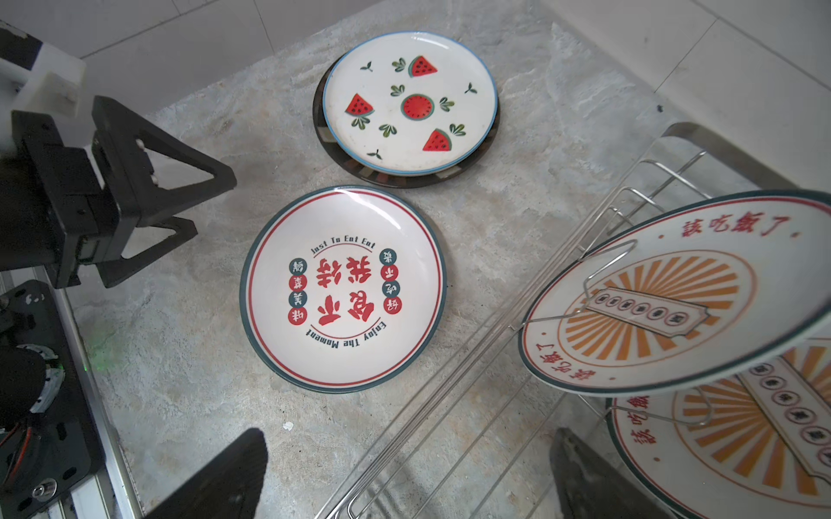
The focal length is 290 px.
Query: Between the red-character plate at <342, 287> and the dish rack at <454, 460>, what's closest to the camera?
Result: The dish rack
